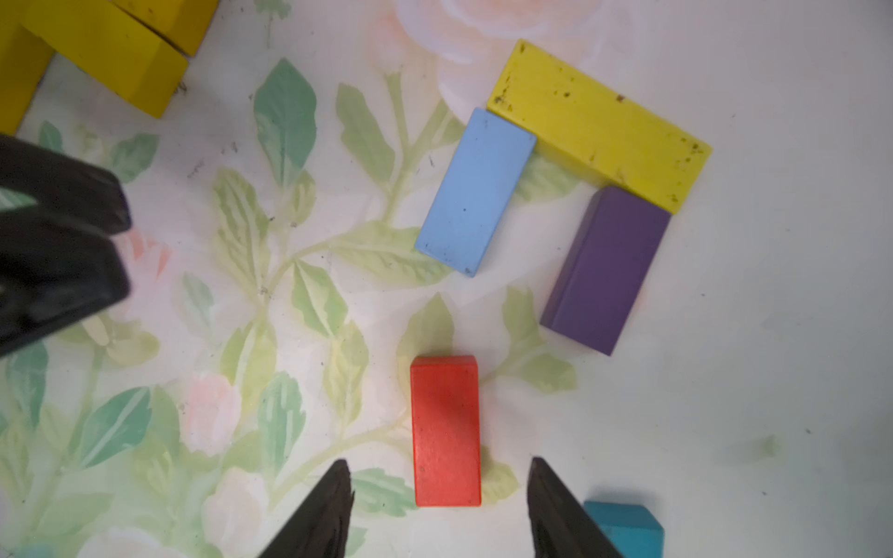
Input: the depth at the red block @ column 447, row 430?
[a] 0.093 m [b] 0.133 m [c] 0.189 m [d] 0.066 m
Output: [b]
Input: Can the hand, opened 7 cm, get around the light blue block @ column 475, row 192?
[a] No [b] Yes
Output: [b]
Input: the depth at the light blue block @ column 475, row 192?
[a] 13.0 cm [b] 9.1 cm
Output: [a]
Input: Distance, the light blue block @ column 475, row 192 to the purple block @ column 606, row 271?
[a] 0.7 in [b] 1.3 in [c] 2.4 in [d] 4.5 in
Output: [c]
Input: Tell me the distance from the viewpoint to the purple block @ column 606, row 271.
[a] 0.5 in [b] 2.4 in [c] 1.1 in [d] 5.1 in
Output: [d]
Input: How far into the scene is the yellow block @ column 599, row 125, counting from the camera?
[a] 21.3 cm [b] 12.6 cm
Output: [b]
